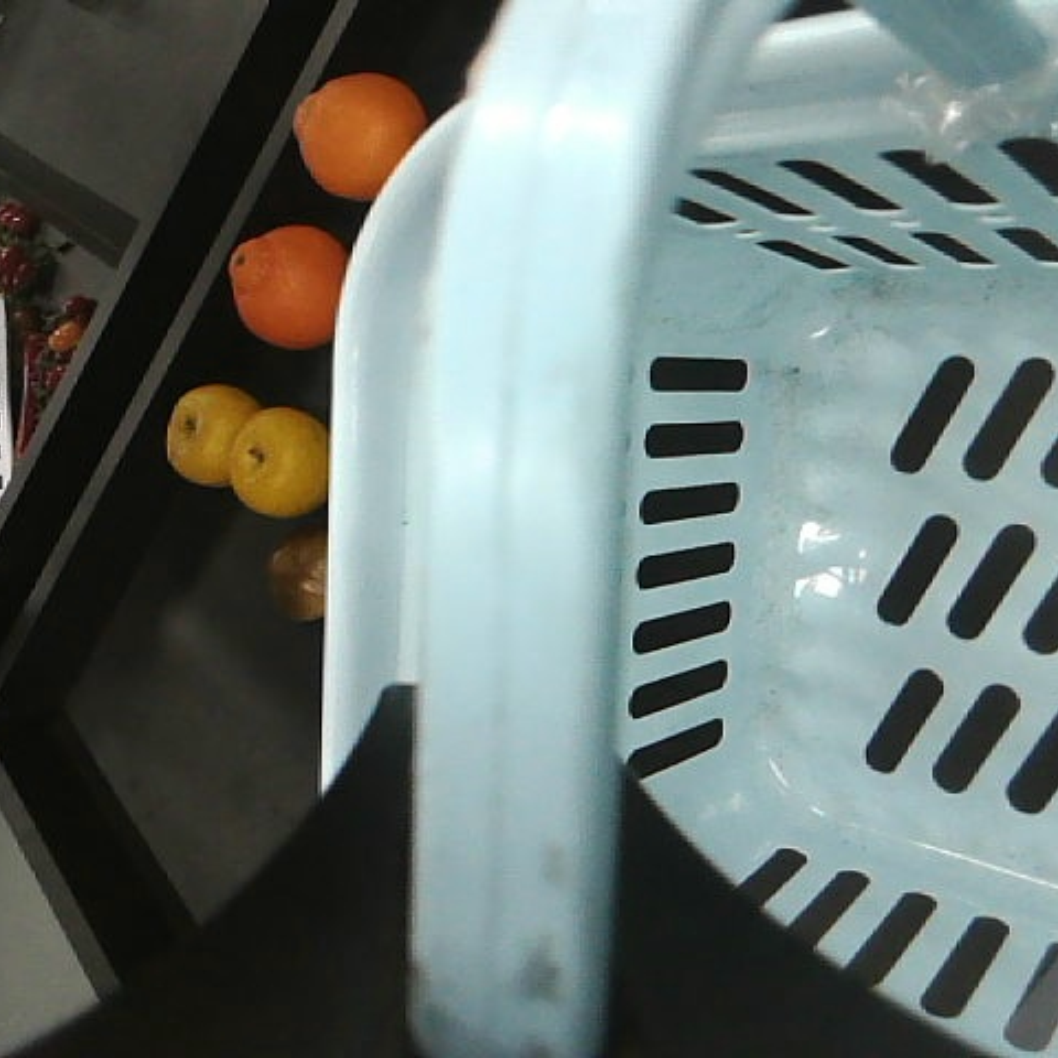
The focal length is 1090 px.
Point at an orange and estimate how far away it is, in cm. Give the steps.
Position in the image: (362, 120)
Opposite edges: (316, 179), (391, 78)
Apparent span = √((391 − 316)² + (179 − 78)²) = 126 px
Real span ≈ 9.0 cm
Depth = focal length × real span ÷ apparent span = 1090 × 9.0 ÷ 126 = 77.9 cm
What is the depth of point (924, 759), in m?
0.29
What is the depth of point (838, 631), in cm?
30.5
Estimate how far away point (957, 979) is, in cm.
26.1
